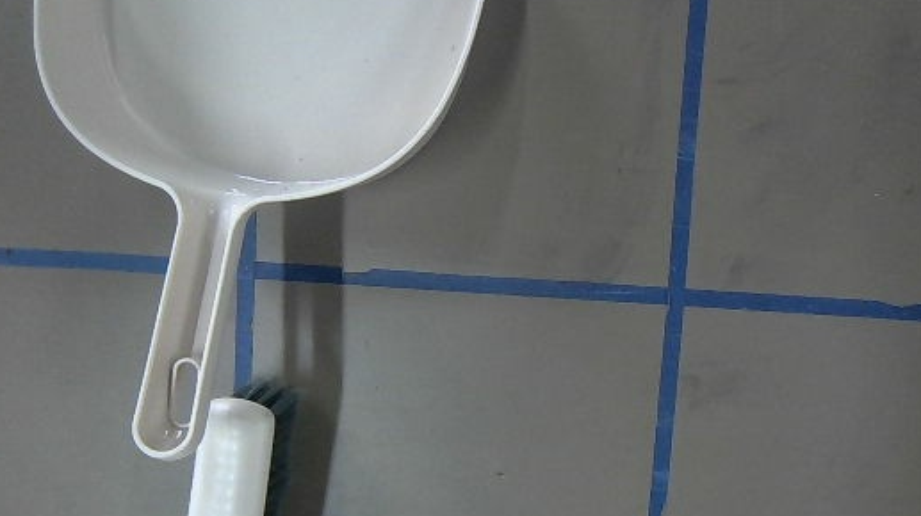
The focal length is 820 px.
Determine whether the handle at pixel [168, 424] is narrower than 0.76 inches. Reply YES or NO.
NO
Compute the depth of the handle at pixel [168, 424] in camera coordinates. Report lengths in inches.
around 16.4 inches
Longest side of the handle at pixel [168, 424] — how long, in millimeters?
around 130 millimeters
